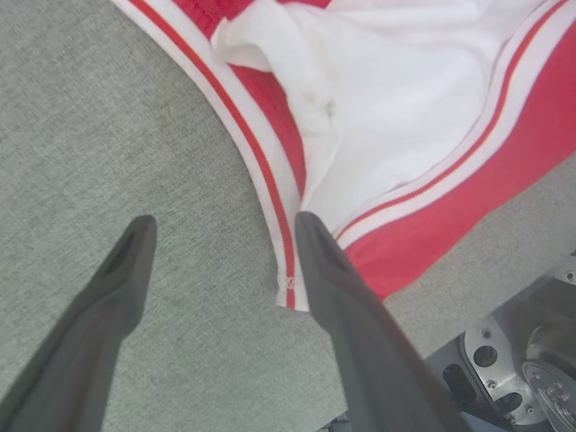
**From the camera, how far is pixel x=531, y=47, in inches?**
About 5.9 inches.

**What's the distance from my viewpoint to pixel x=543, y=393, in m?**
Roughly 0.413 metres.

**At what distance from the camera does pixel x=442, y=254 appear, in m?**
0.169 metres.

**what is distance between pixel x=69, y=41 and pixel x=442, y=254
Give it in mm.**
Approximately 184 millimetres.

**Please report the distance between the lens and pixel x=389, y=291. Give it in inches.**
About 6.7 inches from the camera.

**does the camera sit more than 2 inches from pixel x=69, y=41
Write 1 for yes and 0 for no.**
1

